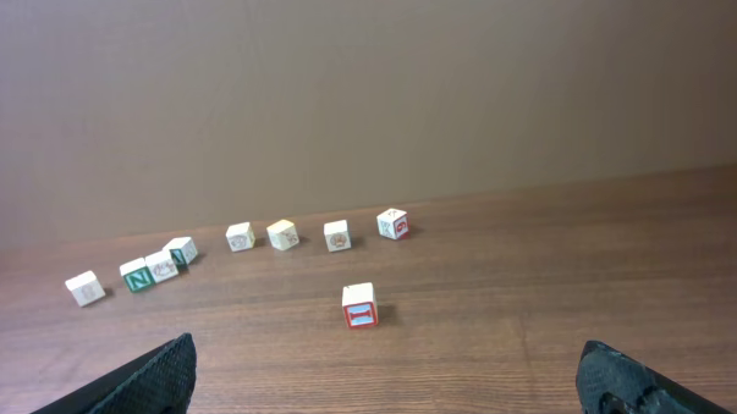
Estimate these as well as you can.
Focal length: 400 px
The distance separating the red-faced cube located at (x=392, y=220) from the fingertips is 42.4 cm.
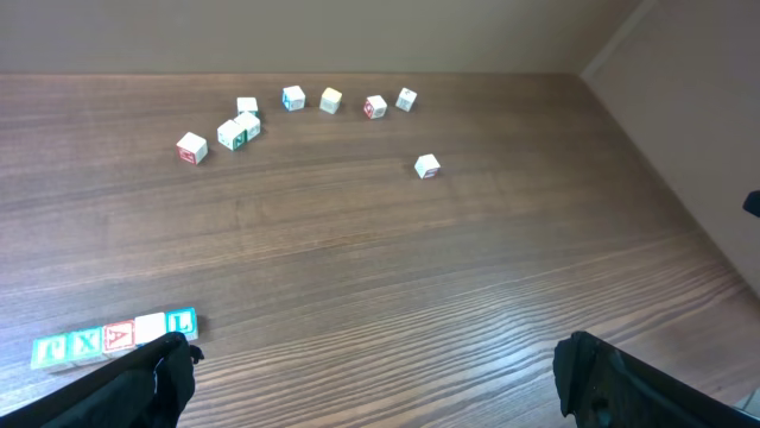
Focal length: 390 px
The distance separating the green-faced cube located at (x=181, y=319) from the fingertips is 42.4 cm.
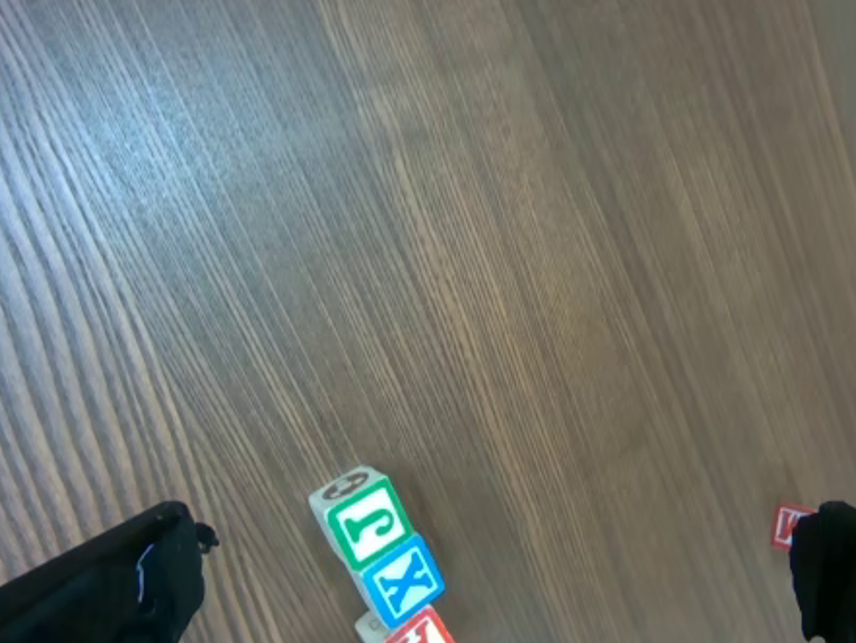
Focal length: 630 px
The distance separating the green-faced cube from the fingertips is 17.9 cm.
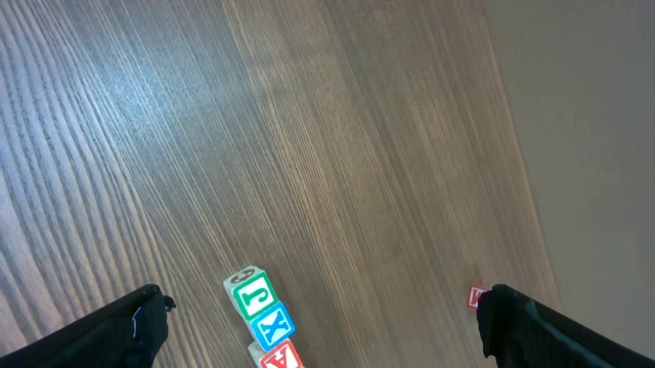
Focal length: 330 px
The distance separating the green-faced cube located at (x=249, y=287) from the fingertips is 17.9 cm.
